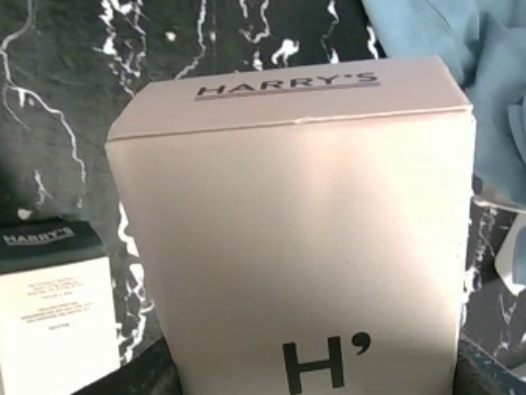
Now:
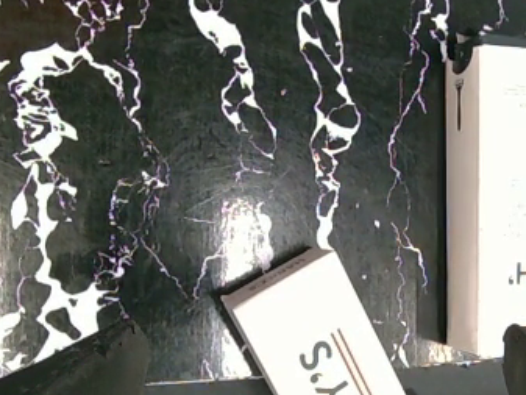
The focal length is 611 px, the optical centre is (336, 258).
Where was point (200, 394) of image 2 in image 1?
out of view
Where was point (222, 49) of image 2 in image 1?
out of view
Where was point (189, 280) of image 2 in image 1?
out of view
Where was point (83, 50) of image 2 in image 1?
out of view
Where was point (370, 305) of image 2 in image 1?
out of view
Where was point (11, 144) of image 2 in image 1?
out of view
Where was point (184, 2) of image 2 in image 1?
out of view
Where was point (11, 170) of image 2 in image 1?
out of view
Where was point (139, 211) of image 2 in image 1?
out of view
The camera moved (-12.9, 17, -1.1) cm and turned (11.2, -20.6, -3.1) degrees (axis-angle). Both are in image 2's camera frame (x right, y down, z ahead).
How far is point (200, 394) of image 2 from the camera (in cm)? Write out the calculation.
Same point in image 1: out of view, so can't triangulate
Depth by eye: about 31.3 cm
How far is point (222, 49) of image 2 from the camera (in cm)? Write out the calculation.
Same point in image 1: out of view, so can't triangulate
Depth by eye: about 30.0 cm
